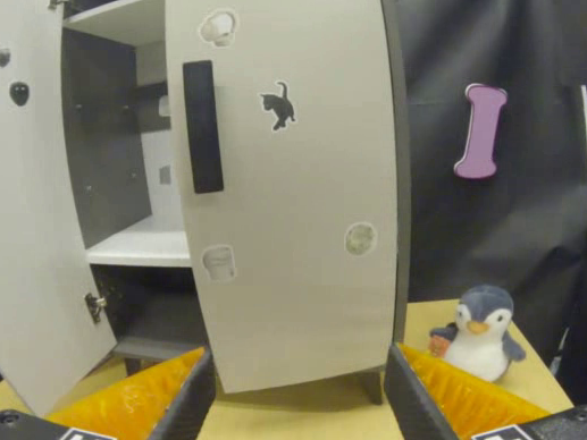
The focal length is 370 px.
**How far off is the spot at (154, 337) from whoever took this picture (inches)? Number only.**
24

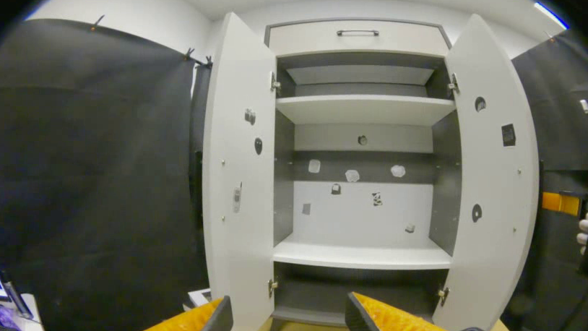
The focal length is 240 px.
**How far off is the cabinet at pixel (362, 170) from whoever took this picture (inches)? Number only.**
29

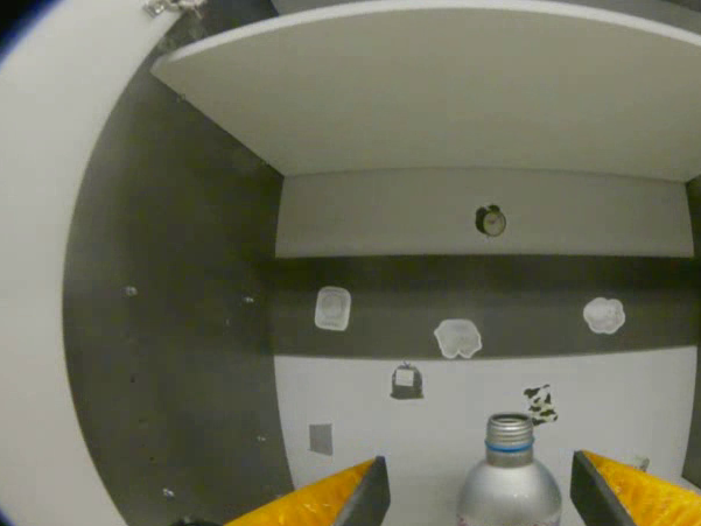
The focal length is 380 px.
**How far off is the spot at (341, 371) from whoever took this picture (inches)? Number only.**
14

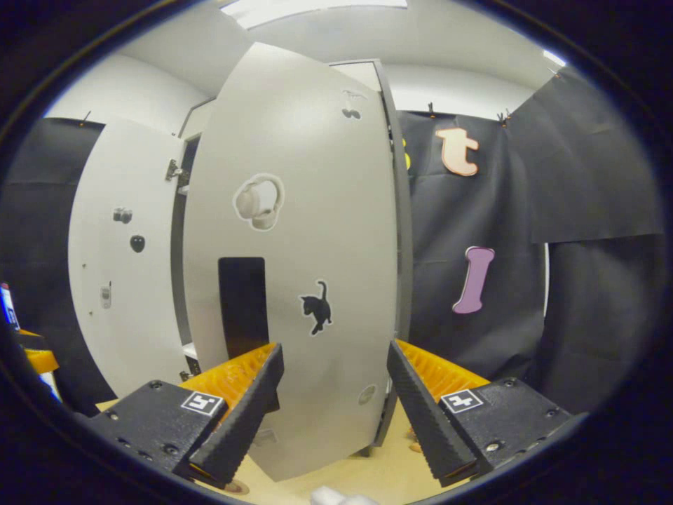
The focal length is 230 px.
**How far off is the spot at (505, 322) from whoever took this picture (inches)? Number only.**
27

